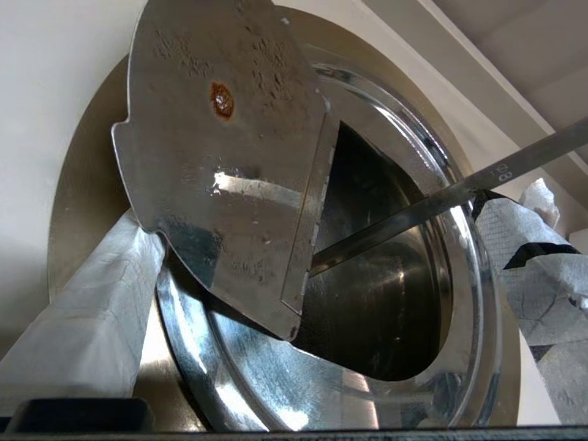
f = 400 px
[request] Between the spot at pixel (x=135, y=254) and the well at pixel (x=77, y=184), how much farther out is the latter in cm? Round it.
[reply] Roughly 4 cm
